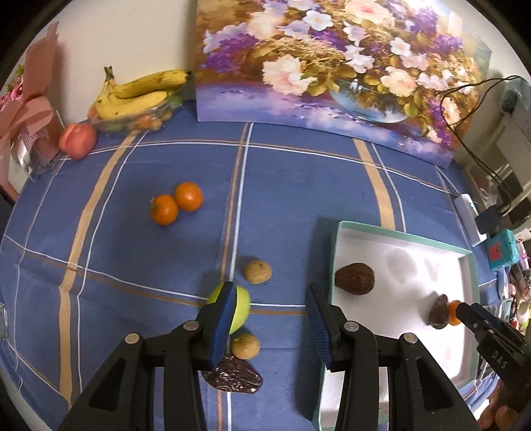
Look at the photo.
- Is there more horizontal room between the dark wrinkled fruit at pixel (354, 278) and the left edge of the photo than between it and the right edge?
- yes
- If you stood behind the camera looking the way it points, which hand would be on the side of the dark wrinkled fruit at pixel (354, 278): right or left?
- right
